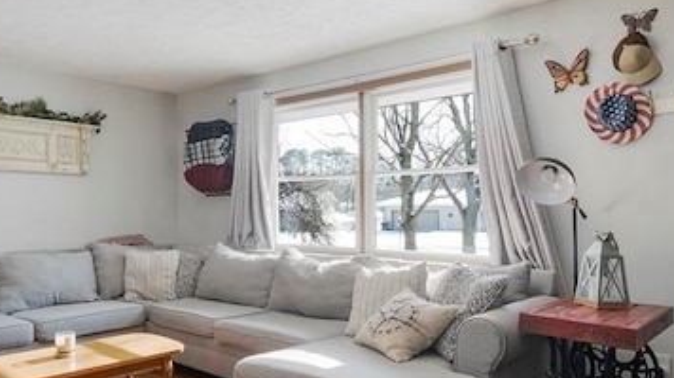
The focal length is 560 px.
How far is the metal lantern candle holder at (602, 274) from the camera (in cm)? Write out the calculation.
Edges: (603, 231), (603, 308)
True size ~ 33.9 cm
Size in the image = 308 - 231 = 77 px
Distance from the camera = focal length * true size / size in the image = 560 * 33.9 / 77 = 246.5 cm
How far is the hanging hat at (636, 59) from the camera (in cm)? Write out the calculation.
Edges: (623, 37), (647, 84)
True size ~ 26.3 cm
Size in the image = sqrt((647 - 623)**2 + (84 - 37)**2) = 53 px
Distance from the camera = focal length * true size / size in the image = 560 * 26.3 / 53 = 277.9 cm
